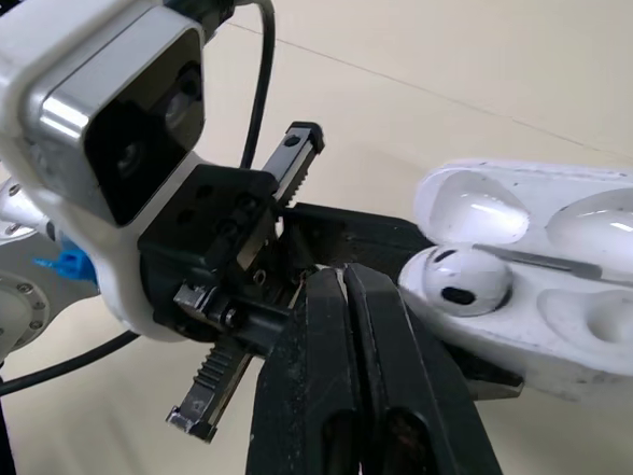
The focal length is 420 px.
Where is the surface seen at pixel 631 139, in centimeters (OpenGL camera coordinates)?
(18.0, 5.6, -24.4)

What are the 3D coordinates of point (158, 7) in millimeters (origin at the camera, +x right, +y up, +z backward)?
(-35, 51, -92)

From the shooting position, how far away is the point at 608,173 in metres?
0.078

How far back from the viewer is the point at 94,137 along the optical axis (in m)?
0.079

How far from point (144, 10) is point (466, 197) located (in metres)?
0.080

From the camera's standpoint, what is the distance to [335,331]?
0.070 meters

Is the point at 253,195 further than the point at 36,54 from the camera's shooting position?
Yes

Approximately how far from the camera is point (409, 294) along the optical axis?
3.54 inches

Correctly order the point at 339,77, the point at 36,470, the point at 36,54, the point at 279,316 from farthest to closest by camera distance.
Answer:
the point at 339,77, the point at 36,470, the point at 279,316, the point at 36,54

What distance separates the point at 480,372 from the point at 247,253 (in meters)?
0.069

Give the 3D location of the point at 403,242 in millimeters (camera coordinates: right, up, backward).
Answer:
(25, -2, -124)

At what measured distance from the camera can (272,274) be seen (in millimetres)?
141

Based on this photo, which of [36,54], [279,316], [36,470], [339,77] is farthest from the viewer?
[339,77]

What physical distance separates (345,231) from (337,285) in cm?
5.2

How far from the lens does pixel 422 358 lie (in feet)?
0.218

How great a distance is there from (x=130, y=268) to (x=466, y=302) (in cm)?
9.2

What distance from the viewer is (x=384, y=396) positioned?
0.198 ft

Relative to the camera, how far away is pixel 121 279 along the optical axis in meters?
0.121

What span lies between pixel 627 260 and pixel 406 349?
0.147 ft

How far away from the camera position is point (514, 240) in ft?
0.280

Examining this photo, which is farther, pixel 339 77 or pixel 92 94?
pixel 339 77

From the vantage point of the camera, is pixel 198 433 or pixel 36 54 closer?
pixel 36 54
